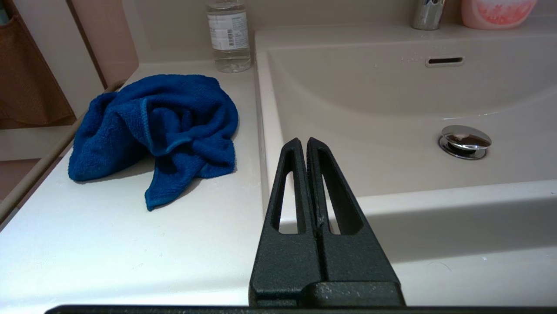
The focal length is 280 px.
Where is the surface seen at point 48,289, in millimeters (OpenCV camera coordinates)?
(-152, 85, 185)

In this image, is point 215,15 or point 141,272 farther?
point 215,15

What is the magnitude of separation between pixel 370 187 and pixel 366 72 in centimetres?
21.1

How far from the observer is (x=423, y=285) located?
212 millimetres

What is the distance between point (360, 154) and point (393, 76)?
16.3 centimetres

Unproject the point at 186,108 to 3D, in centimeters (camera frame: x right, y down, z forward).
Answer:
(-9.3, -5.3, 28.3)

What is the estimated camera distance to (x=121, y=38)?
49.7 centimetres

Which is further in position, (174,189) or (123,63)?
(123,63)

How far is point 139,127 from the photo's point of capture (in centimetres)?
21.8

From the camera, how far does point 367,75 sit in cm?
45.7

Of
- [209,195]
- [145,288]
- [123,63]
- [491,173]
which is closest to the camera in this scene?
[145,288]

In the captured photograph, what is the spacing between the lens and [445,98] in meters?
0.481

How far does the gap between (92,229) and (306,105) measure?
324 millimetres

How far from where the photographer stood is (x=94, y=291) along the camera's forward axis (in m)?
0.183

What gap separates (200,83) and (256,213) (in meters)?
0.159

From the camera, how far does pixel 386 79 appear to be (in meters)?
0.462

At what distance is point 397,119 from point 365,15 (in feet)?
0.690

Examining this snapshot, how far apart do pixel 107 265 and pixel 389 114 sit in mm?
446

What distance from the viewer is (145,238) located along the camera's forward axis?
21.4 centimetres

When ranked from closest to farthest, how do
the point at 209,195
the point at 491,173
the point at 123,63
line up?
the point at 209,195 → the point at 491,173 → the point at 123,63

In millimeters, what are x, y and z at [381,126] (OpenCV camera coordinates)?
(169, -57, 466)

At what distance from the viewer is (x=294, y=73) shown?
0.440 meters

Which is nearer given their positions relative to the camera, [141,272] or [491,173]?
[141,272]
